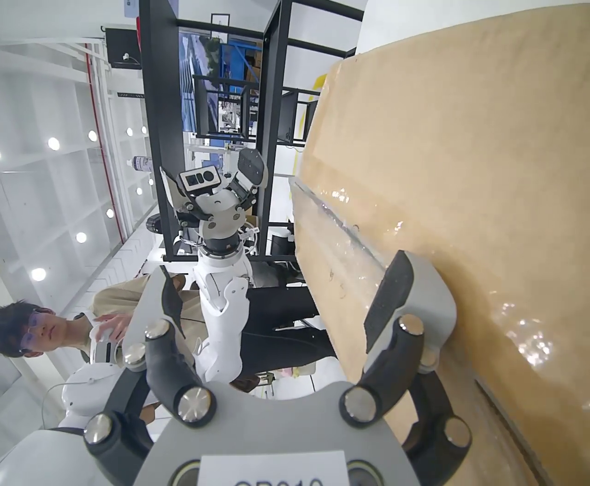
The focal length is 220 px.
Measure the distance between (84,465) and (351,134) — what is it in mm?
572

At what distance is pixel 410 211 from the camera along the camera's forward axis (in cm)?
11.1

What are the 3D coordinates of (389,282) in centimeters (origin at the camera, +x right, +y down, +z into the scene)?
(3.8, 1.4, 8.8)

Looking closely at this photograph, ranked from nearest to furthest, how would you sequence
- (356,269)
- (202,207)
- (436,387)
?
(436,387), (356,269), (202,207)

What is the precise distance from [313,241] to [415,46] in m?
0.185

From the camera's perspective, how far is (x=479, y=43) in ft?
0.270

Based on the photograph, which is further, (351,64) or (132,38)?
(132,38)

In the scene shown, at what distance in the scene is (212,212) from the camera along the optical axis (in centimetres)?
29.7

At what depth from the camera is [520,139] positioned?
71 mm

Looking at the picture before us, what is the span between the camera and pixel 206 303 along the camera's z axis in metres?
0.453

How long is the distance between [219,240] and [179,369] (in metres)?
0.288

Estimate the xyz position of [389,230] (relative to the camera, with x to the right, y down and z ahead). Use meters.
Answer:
(0.056, -0.009, 0.126)

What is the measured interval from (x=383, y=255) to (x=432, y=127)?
71 mm

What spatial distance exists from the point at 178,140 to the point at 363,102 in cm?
82.7

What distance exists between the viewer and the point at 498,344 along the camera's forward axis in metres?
0.072

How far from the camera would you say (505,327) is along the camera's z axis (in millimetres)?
70

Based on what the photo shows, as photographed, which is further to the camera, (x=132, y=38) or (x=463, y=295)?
(x=132, y=38)

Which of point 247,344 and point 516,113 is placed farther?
point 247,344

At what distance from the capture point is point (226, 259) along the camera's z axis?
1.217 feet

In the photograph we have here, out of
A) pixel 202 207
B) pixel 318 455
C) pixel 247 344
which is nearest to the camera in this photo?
pixel 318 455

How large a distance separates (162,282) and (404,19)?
0.498 m

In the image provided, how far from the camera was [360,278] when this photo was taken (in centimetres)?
15.7

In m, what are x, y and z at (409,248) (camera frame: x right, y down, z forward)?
(0.059, 0.001, 0.112)
